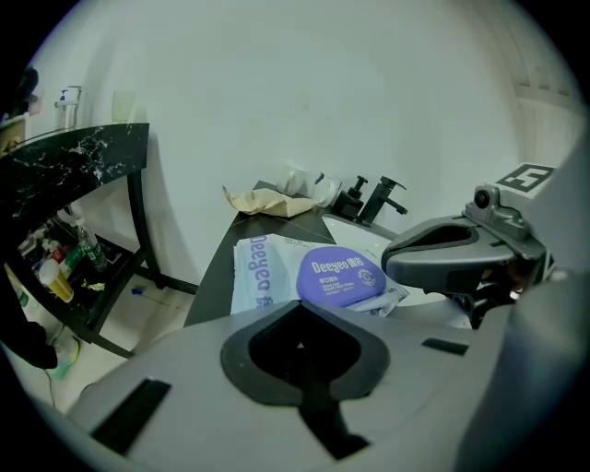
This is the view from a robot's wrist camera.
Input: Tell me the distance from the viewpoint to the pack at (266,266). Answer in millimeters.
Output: Looks like 113 millimeters.
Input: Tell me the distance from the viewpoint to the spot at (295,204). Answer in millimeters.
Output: Looks like 279 millimeters.
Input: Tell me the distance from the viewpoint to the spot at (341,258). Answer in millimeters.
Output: Looks like 152 millimeters.
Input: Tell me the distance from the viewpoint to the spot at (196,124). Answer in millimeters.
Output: Looks like 285 millimeters.
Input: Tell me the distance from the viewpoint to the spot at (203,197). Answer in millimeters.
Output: Looks like 412 millimeters.
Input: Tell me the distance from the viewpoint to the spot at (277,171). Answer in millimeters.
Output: Looks like 403 millimeters.
